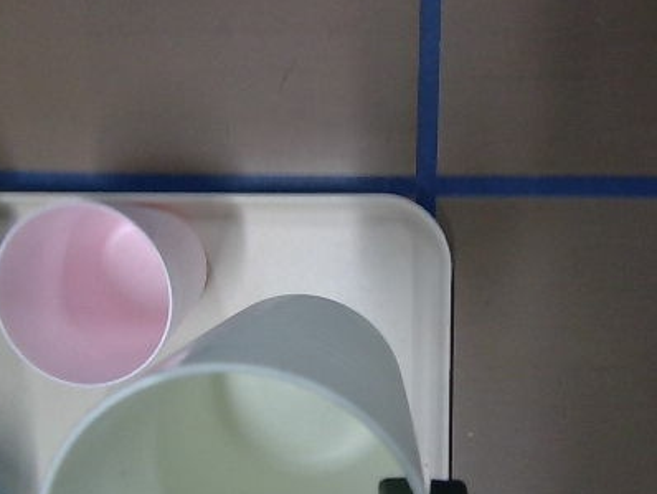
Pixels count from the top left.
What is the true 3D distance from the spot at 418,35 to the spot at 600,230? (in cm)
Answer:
Around 12.9 centimetres, point to point.
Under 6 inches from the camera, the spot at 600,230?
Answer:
no
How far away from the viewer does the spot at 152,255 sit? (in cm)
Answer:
The depth is 39.2 centimetres.
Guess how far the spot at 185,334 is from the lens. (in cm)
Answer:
Somewhere near 40.0 centimetres.
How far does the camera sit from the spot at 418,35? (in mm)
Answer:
Looks like 367 millimetres.
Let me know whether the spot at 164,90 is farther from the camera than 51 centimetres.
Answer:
no
